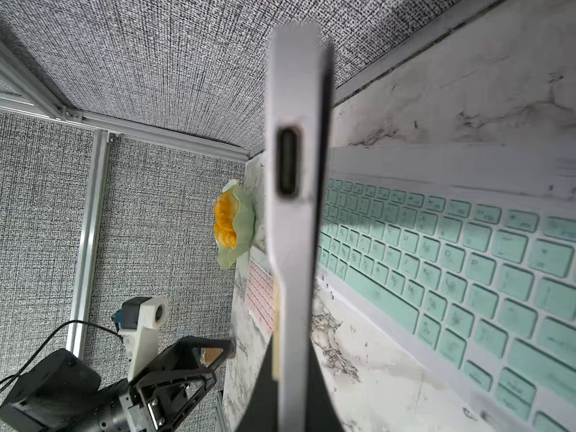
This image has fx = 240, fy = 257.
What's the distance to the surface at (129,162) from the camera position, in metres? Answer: 0.701 metres.
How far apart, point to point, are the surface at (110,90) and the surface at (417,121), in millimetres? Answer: 592 millimetres.
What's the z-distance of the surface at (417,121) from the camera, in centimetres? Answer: 22.8 centimetres.
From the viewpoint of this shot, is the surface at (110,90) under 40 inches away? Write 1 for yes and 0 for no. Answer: 1
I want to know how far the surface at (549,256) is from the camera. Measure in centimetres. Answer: 12.7 centimetres.
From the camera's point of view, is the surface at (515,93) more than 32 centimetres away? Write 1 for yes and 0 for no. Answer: 0
